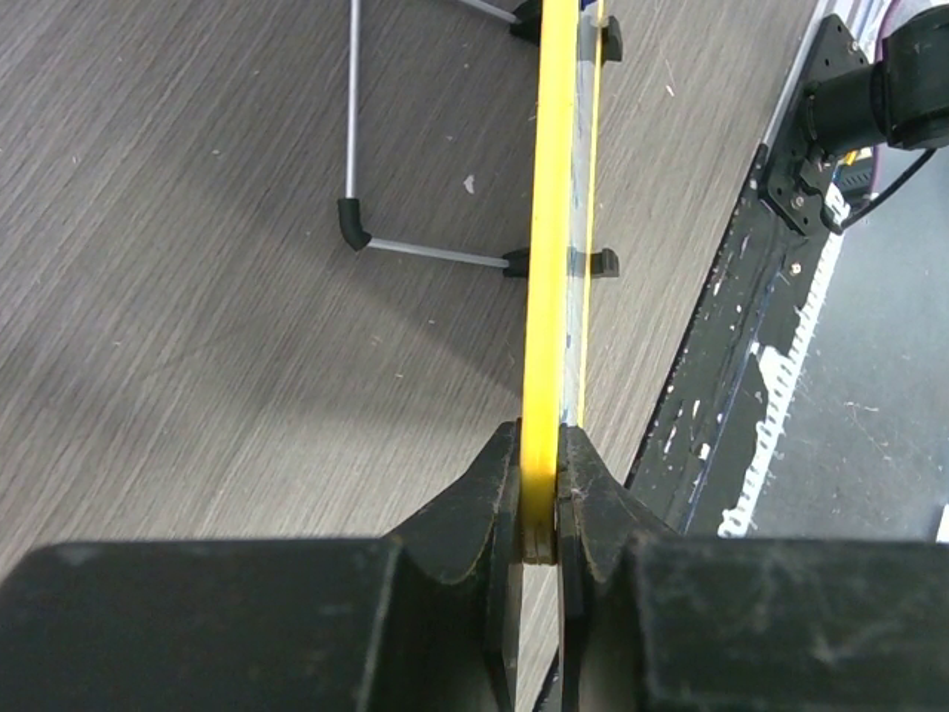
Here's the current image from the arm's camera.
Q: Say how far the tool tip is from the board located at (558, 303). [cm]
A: 4.6
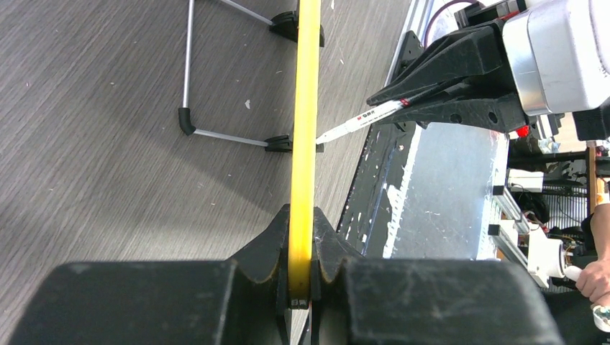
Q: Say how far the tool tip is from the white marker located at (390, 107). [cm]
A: 14.2
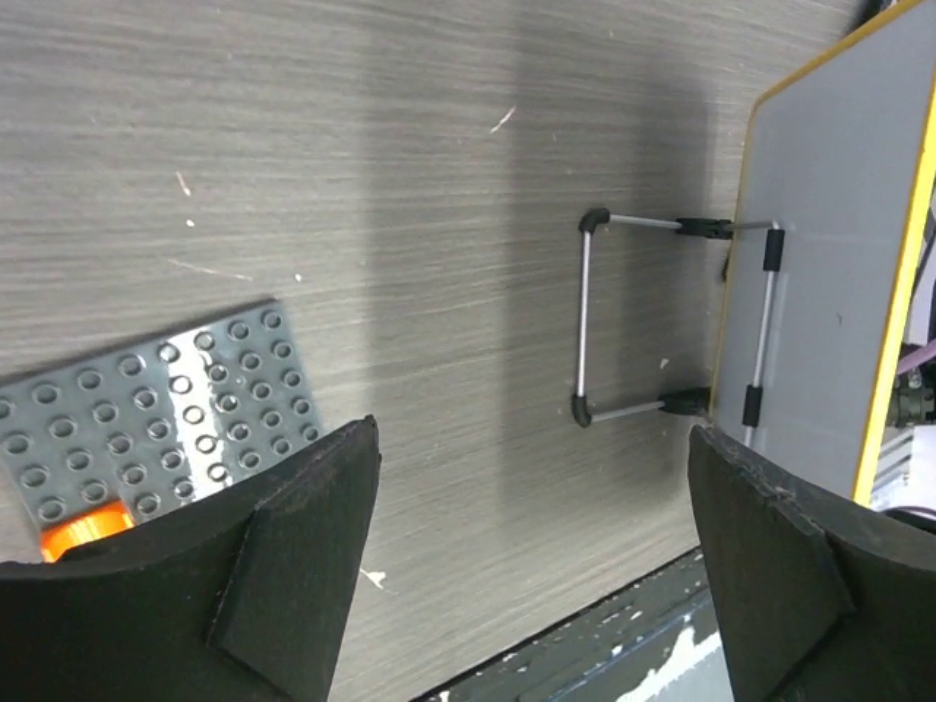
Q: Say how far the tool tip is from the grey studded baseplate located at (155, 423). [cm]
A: 22.3
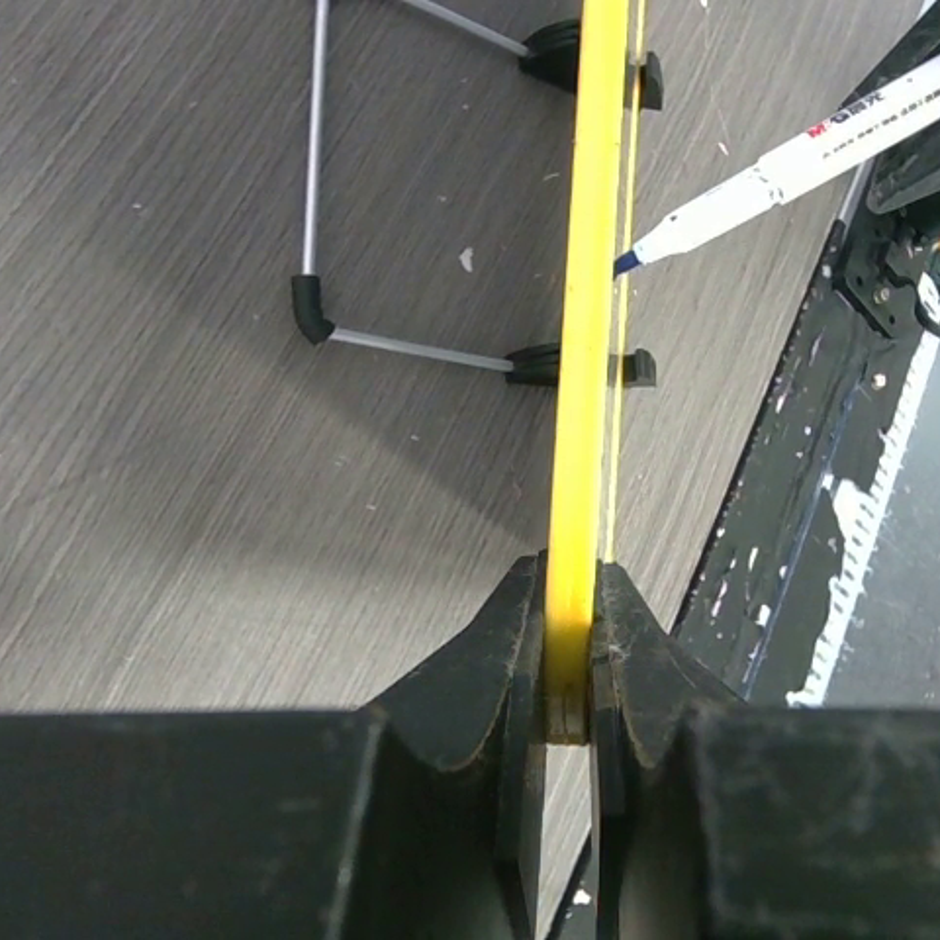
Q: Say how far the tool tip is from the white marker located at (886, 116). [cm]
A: 10.3
